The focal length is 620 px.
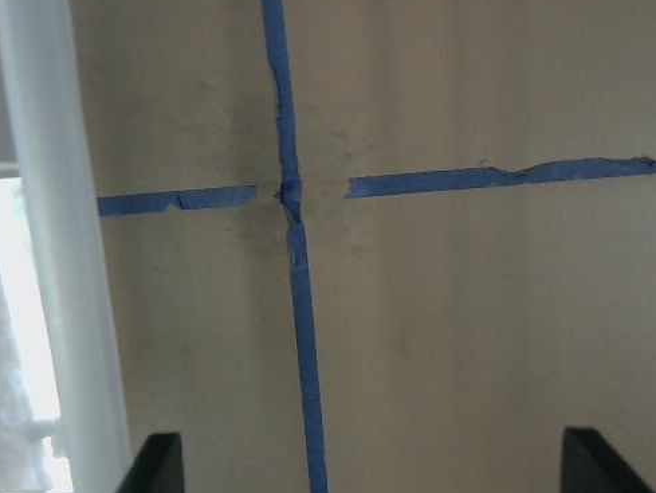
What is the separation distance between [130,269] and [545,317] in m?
0.22

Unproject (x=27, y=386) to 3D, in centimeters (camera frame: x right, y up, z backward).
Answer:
(-16.4, -7.6, -34.1)

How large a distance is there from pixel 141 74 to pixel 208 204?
72mm

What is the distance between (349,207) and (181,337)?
0.11 meters

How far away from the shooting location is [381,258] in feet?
1.05

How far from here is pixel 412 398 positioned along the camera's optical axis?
1.115 ft

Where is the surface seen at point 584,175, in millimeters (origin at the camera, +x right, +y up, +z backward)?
(128, 35, -308)

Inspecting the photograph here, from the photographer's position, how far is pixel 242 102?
0.991ft

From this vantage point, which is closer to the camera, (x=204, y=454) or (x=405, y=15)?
(x=405, y=15)

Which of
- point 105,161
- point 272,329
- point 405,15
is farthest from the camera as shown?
point 272,329

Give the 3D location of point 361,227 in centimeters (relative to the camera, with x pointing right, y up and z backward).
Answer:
(1.7, 1.0, -31.7)

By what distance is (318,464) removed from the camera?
35.1cm

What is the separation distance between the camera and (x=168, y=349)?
0.34 metres

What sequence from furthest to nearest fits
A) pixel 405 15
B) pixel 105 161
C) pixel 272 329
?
pixel 272 329
pixel 105 161
pixel 405 15

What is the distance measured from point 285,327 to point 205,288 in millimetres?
46

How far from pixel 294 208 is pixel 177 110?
0.07m

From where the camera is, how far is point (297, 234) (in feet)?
1.04

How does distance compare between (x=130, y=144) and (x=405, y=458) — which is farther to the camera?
(x=405, y=458)

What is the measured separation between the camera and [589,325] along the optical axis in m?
0.33

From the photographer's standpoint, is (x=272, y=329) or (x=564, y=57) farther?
(x=272, y=329)

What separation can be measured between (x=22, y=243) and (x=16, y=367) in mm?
70

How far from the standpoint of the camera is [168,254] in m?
0.32

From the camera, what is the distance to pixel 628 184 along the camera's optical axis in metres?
0.31
